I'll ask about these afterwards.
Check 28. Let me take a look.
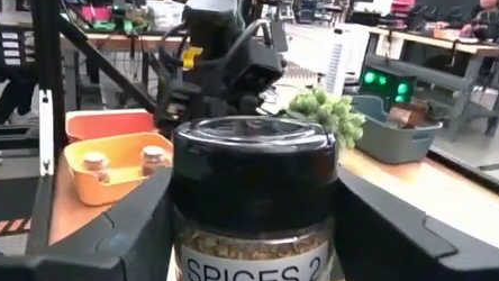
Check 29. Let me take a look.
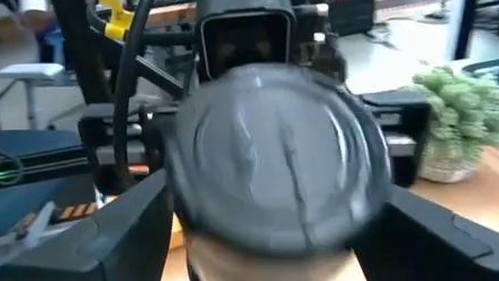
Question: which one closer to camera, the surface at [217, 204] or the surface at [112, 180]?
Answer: The surface at [217, 204].

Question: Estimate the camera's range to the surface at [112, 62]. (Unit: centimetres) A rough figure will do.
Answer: 52 cm.

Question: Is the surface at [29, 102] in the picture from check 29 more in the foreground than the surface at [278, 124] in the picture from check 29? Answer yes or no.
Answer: No.

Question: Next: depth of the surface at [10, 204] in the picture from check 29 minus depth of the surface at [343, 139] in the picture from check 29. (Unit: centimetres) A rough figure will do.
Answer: 100 cm.

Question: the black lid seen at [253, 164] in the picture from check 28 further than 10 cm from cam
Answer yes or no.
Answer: No.

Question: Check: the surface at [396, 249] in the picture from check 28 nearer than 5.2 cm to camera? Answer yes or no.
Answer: No.

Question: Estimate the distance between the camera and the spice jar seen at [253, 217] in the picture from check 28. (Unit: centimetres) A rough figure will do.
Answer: 8 cm.

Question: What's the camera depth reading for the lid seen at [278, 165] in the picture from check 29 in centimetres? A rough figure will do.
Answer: 7 cm.

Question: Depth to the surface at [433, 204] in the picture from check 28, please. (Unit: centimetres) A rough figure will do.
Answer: 63 cm.

